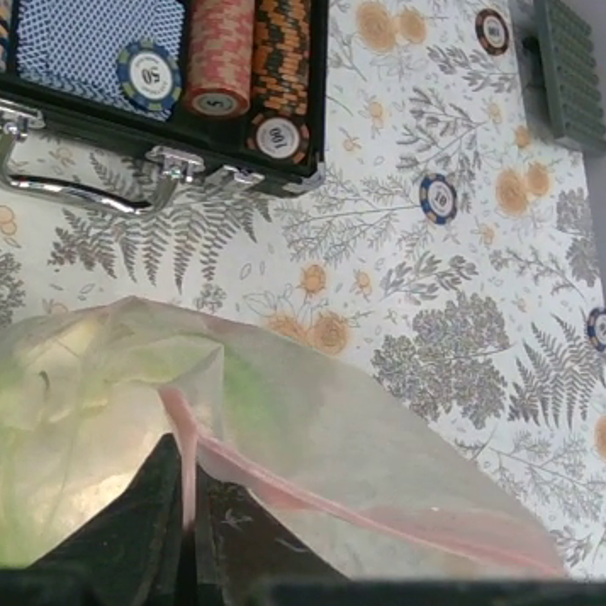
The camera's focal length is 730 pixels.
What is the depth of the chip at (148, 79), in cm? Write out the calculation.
Real size ≈ 4.1 cm
Edge pixels: (142, 40), (154, 112)
Apparent size = √((154 − 142)² + (112 − 40)²) = 73 px
Distance from the camera = focal length × real size ÷ apparent size = 730 × 4.1 ÷ 73 = 41.0 cm
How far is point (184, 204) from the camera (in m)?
0.449
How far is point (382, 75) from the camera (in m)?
0.546
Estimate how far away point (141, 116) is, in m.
0.393
